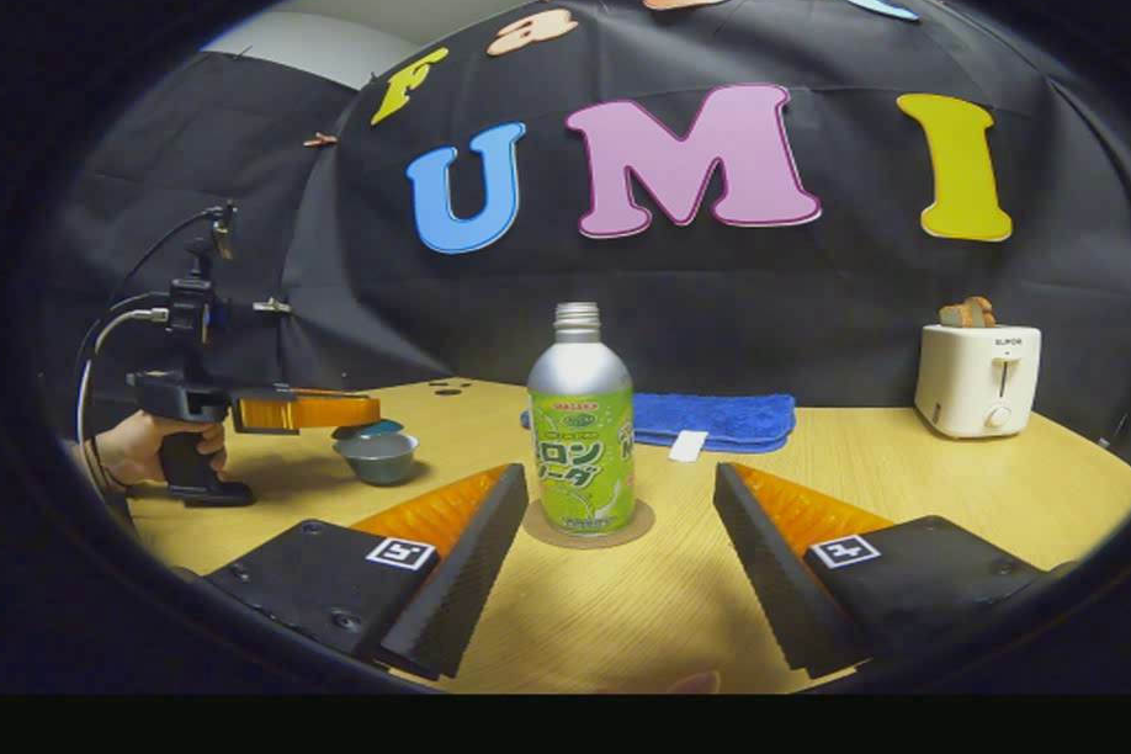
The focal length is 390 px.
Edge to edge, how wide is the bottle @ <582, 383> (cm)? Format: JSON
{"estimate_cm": 6}
